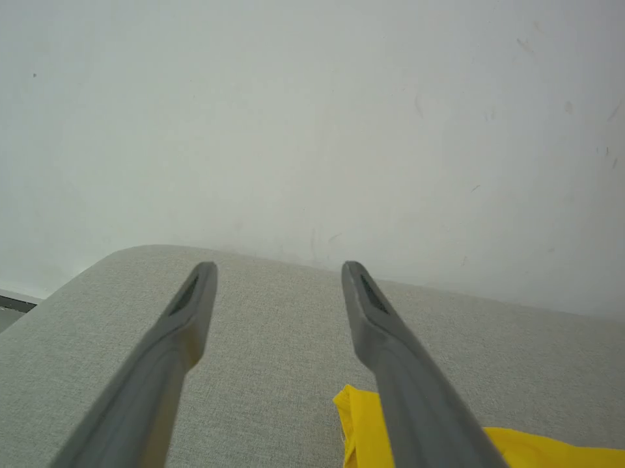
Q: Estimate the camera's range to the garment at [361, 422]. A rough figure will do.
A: 22 cm, roughly.
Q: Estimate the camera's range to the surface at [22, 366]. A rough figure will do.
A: 26 cm, roughly.
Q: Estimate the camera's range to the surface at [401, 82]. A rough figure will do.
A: 46 cm, roughly.
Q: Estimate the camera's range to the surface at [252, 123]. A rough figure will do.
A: 50 cm, roughly.
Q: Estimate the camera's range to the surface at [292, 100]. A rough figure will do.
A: 48 cm, roughly.
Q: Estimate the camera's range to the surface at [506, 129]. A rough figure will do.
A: 47 cm, roughly.
